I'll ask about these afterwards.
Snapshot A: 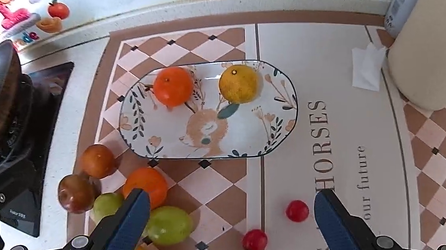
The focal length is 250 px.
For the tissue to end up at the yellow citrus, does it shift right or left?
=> left
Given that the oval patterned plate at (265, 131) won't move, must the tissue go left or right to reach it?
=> left
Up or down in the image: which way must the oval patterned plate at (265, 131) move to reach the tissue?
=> up
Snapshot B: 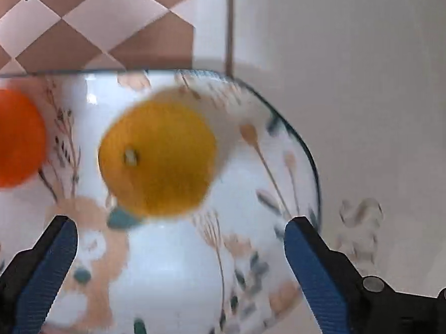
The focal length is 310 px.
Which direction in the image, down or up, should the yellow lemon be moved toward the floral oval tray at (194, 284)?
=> down
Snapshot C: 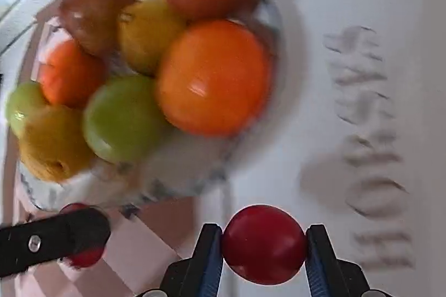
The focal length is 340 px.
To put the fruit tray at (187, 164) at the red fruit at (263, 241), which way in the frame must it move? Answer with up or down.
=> down
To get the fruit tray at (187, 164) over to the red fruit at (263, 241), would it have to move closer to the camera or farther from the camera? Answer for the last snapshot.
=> closer
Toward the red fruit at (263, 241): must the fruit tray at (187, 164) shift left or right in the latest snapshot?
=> right
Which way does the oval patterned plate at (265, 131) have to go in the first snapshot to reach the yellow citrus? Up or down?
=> up
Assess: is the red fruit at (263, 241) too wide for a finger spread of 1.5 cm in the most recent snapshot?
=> yes
